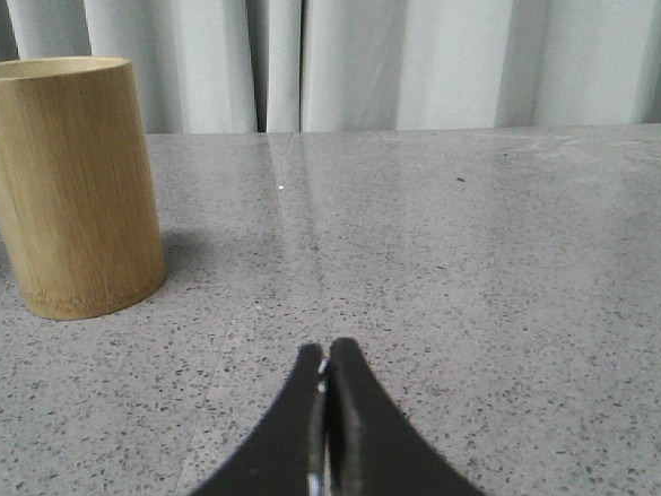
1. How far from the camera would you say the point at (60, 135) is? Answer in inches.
About 10.3 in
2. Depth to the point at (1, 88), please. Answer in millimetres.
About 248 mm
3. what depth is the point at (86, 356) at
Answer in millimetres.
About 274 mm
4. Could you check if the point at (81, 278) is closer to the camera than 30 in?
Yes
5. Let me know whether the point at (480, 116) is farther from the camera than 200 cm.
No
